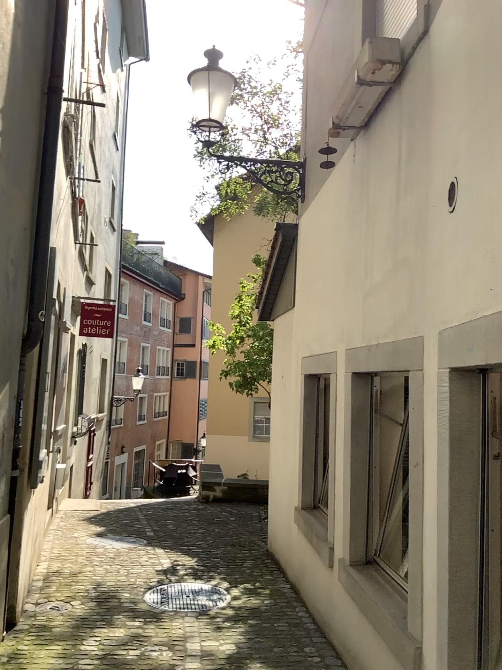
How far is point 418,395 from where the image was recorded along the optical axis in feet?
8.08

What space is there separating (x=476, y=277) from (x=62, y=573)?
180 inches

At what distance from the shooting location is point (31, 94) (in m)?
3.34

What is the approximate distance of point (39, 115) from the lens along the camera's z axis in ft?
11.5

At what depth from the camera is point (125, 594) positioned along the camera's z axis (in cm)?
452

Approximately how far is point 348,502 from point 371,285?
1404mm

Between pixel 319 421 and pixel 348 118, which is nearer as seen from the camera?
pixel 348 118

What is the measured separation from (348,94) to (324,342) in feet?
5.78

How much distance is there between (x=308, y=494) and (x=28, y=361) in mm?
2667

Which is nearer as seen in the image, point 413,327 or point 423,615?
point 423,615

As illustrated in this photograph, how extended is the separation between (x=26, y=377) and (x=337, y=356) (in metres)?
2.09

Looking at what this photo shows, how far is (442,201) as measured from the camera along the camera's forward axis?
86.9 inches

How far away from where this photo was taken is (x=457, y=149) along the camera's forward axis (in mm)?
2029

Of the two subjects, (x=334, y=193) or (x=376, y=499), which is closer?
(x=376, y=499)

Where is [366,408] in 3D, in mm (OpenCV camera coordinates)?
(745, 491, 3646)

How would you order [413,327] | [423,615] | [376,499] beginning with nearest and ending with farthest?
[423,615], [413,327], [376,499]

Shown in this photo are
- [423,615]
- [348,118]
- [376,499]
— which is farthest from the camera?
[376,499]

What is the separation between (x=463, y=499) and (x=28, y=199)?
294 centimetres

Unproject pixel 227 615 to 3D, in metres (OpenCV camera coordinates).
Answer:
(-0.18, 2.09, 4.14)

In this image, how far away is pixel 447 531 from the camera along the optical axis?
205cm

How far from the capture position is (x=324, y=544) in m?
4.01

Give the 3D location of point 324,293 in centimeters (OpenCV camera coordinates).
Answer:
(56, -31, 432)

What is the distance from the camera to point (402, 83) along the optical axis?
2854 mm
